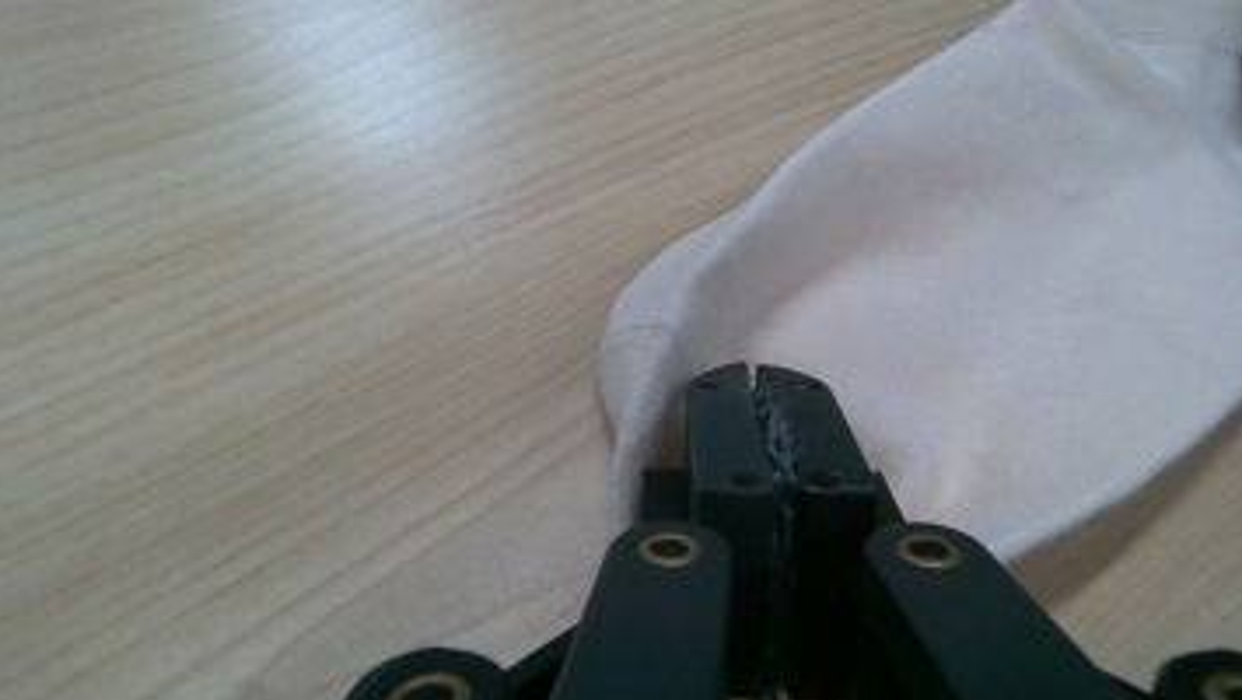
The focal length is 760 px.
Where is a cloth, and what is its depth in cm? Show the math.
Pixel: (1044, 253)
Opposite edges: (855, 112), (1136, 483)
Size in pixels = √((1136 − 855)² + (483 − 112)²) = 465 px
Physical size ≈ 8.2 cm
Distance from the camera = focal length × physical size / size in pixels = 760 × 8.2 / 465 = 13.4 cm
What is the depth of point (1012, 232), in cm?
14.1
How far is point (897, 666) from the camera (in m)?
0.064
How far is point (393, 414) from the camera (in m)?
0.116
